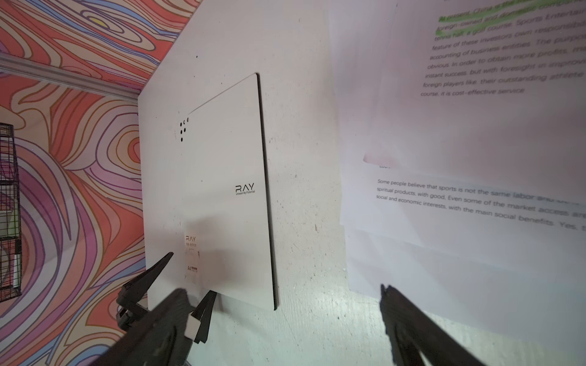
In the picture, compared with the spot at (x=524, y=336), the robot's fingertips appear higher.
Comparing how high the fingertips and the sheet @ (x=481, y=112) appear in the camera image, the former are lower.
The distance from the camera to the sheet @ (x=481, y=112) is 0.140m.
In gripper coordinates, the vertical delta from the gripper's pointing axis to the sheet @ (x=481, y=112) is 0.064m up.
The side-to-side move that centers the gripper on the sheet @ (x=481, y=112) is 0.138m right.
